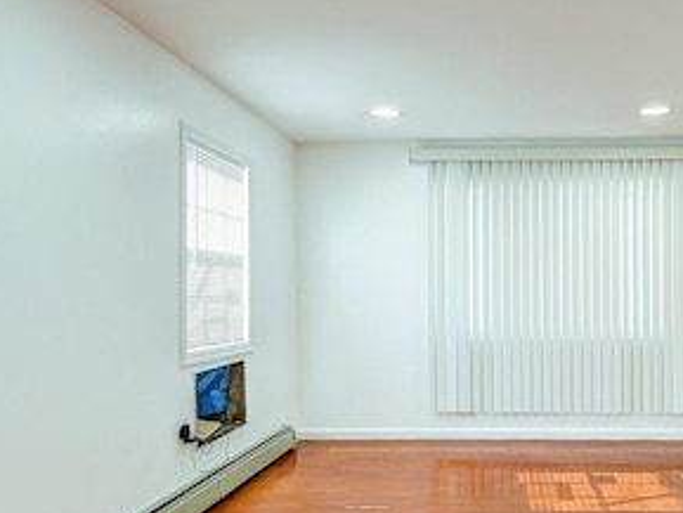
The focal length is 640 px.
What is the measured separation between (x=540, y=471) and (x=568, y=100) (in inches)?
95.0

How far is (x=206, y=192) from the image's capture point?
3920 millimetres

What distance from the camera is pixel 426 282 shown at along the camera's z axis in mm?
5114

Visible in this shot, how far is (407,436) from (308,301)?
1.36 metres

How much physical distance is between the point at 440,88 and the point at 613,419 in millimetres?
2909

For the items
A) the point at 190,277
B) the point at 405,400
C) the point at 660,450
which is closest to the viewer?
the point at 190,277

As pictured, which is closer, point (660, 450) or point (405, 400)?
point (660, 450)

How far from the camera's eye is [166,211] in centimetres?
339

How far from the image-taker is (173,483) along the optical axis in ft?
11.0

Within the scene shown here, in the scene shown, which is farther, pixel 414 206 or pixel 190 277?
pixel 414 206

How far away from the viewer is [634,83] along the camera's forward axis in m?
3.44

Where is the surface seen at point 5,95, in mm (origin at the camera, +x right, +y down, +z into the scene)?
(-1043, -511, 2405)

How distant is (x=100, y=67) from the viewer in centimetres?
292

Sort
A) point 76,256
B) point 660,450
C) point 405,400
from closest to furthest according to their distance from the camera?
point 76,256
point 660,450
point 405,400

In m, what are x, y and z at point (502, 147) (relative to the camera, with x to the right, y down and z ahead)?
(1.29, -0.85, 4.92)

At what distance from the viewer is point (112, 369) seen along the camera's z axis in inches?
114

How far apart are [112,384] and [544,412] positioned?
3.25 m

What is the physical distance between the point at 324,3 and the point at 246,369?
242 cm

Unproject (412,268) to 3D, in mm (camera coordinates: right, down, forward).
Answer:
(614, 105, 5169)

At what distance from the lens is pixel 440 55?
10.6 ft

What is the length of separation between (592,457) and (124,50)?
377cm

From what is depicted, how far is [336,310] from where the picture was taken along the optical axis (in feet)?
17.4
